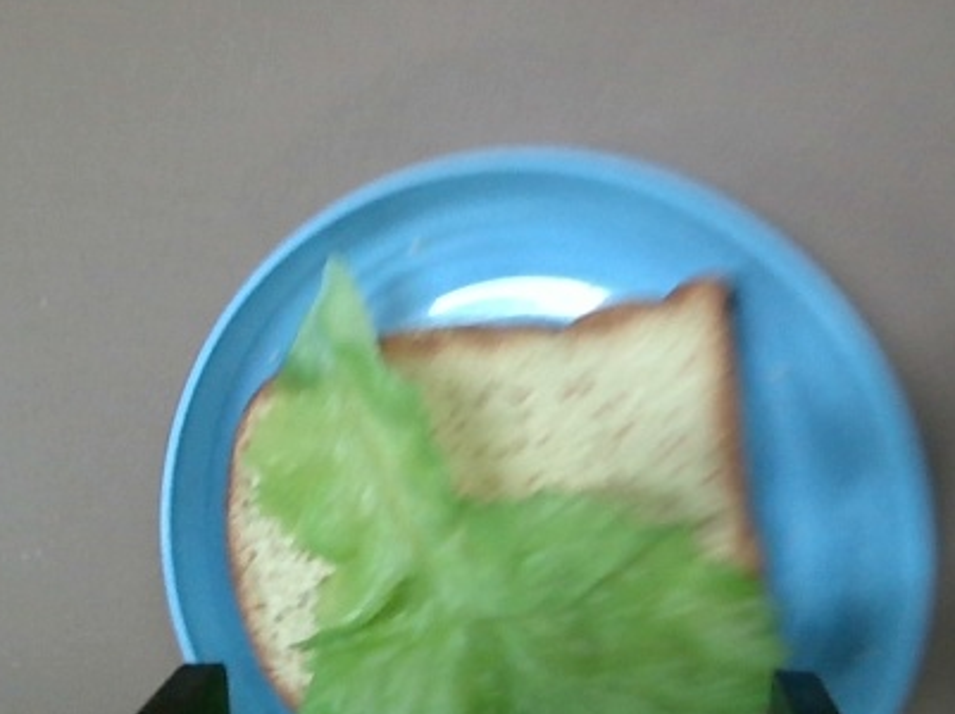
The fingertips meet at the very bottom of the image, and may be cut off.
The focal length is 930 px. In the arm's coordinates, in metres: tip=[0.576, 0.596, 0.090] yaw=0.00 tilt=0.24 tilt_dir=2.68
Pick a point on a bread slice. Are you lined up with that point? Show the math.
Bread slice: pixel (615, 401)
Spot straight below the gripper: (575, 603)
Error right in the picture ≈ 0.009 m
Error up in the picture ≈ 0.048 m
Picture right, in the arm's axes = (cos(yaw), sin(yaw)) = (cos(0.00), sin(0.00)) = (1.000, 0.000)
Picture up, in the arm's axes = (-sin(yaw), cos(yaw)) = (0.000, 1.000)
Move = error right × picture right + error up × picture up = 0.009 × (1.000, 0.000) + 0.048 × (0.000, 1.000) = (0.009, 0.048) m
Target = tip + move = (0.576, 0.596) + (0.009, 0.048) = (0.585, 0.644) m
Distance to move = √(0.009² + 0.048²) = 0.049 m
Lined up (within 0.02 m)? 0.049 ≥ 0.02, so no
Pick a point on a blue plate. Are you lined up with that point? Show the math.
Blue plate: pixel (529, 232)
Spot straight below the gripper: (575, 603)
Error right in the picture ≈ -0.014 m
Error up in the picture ≈ 0.091 m
Picture right, in the arm's axes = (cos(yaw), sin(yaw)) = (cos(0.00), sin(0.00)) = (1.000, 0.000)
Picture up, in the arm's axes = (-sin(yaw), cos(yaw)) = (0.000, 1.000)
Move = error right × picture right + error up × picture up = -0.014 × (1.000, 0.000) + 0.091 × (0.000, 1.000) = (-0.014, 0.091) m
Target = tip + move = (0.576, 0.596) + (-0.014, 0.091) = (0.562, 0.687) m
Distance to move = √((-0.014)² + 0.091²) = 0.092 m
Lined up (within 0.02 m)? 0.092 ≥ 0.02, so no
